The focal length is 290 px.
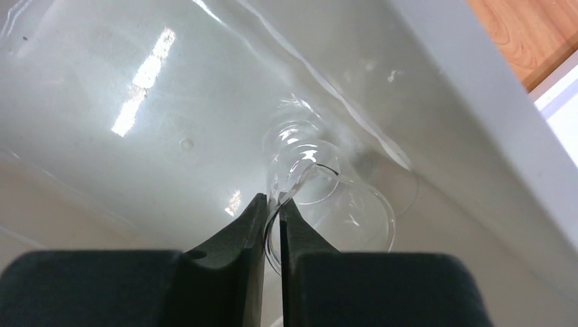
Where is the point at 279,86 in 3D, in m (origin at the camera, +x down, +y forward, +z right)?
(-0.049, 0.192, -0.005)

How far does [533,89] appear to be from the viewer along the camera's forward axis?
211 mm

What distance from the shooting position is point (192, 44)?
0.178 meters

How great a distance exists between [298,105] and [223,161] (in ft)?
0.216

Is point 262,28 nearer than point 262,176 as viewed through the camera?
Yes

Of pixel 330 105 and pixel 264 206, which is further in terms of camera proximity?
pixel 330 105

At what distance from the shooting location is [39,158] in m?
0.192

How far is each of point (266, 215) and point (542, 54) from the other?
0.234 metres

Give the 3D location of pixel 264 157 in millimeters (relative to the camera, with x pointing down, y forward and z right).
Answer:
(-3, 210, -15)

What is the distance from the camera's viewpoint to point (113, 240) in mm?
221

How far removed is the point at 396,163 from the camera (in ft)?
0.702

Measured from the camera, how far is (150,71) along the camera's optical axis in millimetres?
181

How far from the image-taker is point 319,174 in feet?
0.683

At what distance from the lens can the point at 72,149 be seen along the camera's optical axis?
0.192m

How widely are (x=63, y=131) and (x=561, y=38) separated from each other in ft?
1.128

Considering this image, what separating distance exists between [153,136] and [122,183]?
0.042 m

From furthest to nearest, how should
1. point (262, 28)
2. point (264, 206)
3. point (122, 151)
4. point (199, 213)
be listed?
point (199, 213) > point (122, 151) > point (262, 28) > point (264, 206)

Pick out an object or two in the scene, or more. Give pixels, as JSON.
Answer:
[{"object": "small clear beaker", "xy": [328, 197]}]
